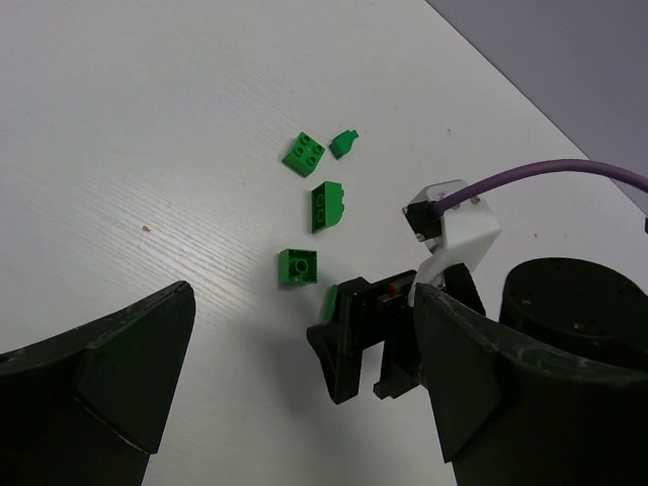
Only counting the approach direction, the small square green lego at (x=302, y=157) is forward of the fingertip plane by 24.7 centimeters.
Seen from the wrist camera, the small square green lego at (x=302, y=157) is offset from the fingertips by 1.1 centimeters to the left.
